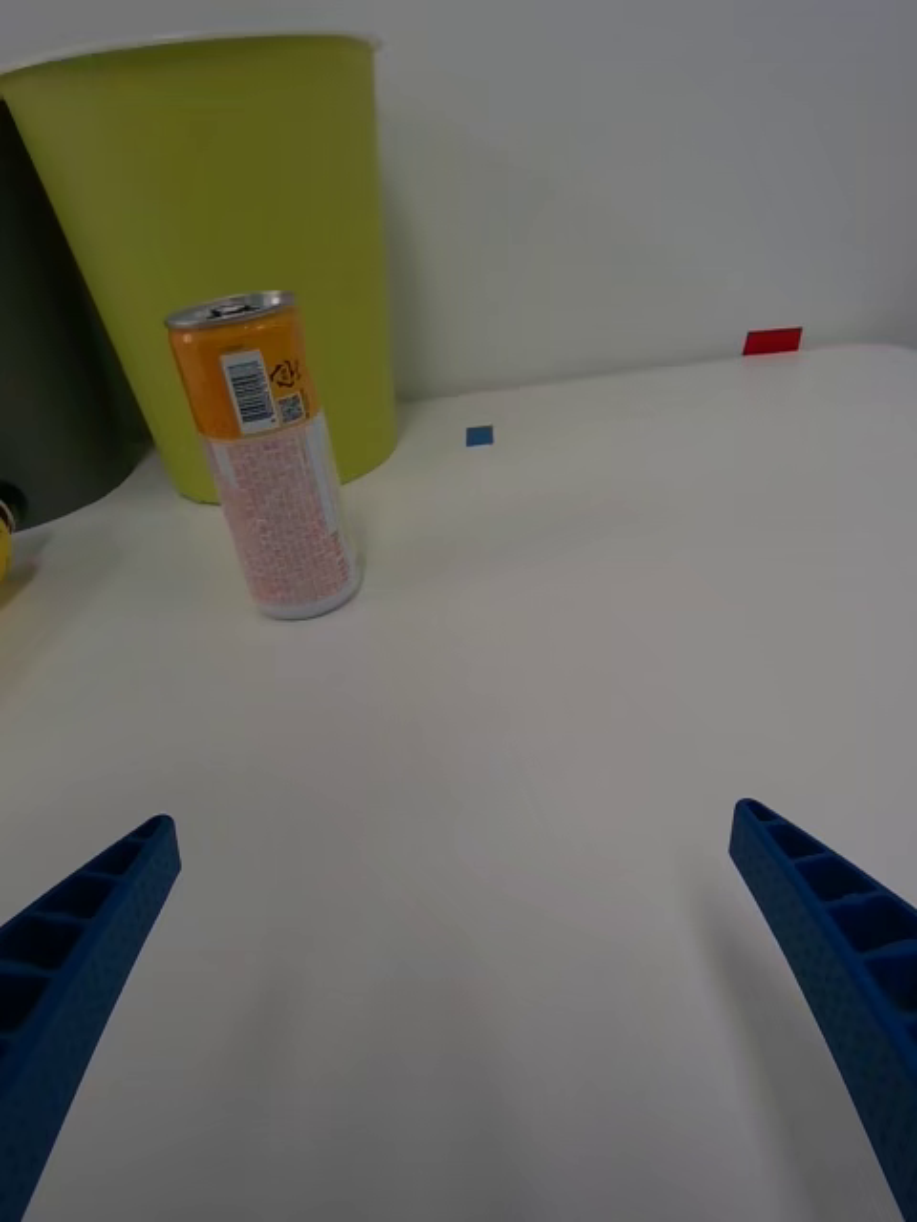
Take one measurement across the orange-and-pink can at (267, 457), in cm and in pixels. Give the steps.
Actual size ~ 5.0 cm
Edge pixels: (212, 473), (330, 440)
Size in pixels = sqrt((330 - 212)**2 + (473 - 440)**2) = 123 px
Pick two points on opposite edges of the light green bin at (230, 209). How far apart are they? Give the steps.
Actual size ~ 16.9 cm
Edge pixels: (86, 281), (385, 257)
Size in pixels = sqrt((385 - 86)**2 + (281 - 257)**2) = 300 px
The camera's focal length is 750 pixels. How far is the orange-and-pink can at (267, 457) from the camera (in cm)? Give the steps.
Depth = focal length * actual size / size in pixels = 750 * 5.0 / 123 = 30.5 cm
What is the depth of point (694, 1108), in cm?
15.6
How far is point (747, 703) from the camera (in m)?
0.258
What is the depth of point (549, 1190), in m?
0.147
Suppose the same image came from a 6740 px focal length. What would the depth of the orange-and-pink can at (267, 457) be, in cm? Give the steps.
Depth = focal length * actual size / size in pixels = 6740 * 5.0 / 123 = 274.0 cm
